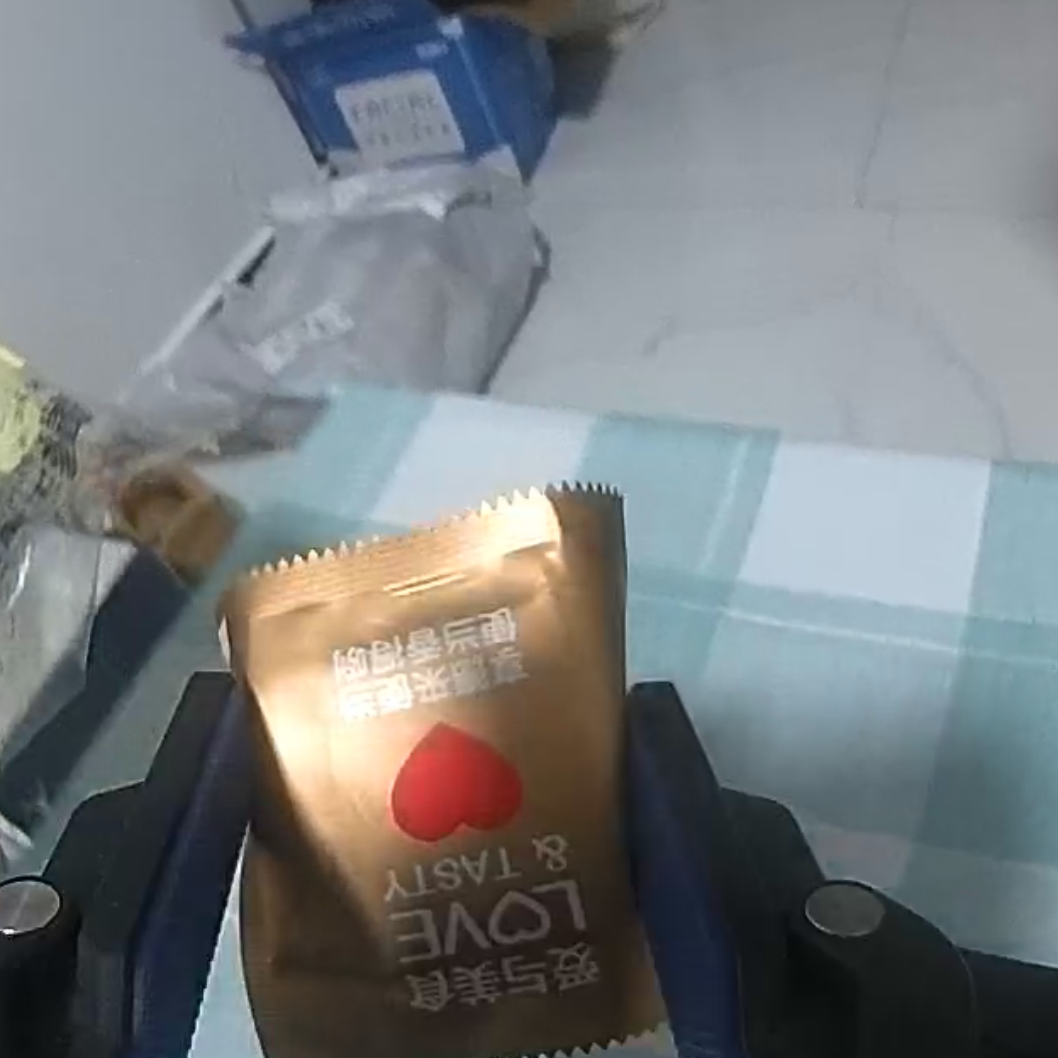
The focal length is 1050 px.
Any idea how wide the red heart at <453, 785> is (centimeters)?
1.3 cm
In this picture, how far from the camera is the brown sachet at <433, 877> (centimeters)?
11.1 cm
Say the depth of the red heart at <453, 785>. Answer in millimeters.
113 mm
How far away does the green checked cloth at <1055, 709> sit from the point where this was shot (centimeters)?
24.4 cm
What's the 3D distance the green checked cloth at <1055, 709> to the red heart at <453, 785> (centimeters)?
21.5 cm
